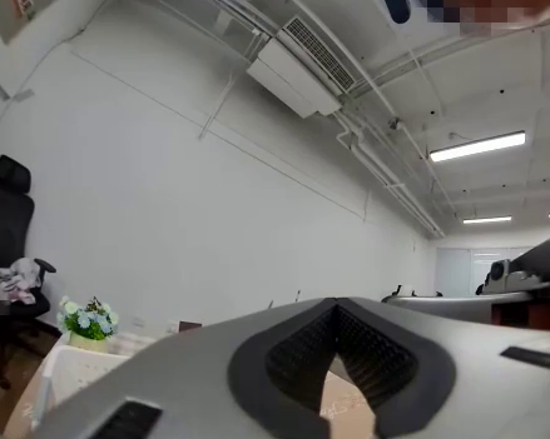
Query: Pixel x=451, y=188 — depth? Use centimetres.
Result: 268.5 cm
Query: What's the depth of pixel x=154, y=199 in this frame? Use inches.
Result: 58.9 in
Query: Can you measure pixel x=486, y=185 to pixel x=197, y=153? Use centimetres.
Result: 464.9 cm
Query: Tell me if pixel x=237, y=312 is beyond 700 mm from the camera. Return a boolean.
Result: True
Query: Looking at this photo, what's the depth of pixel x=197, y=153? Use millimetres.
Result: 1649 mm
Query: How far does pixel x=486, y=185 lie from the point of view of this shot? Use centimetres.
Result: 210.3 cm
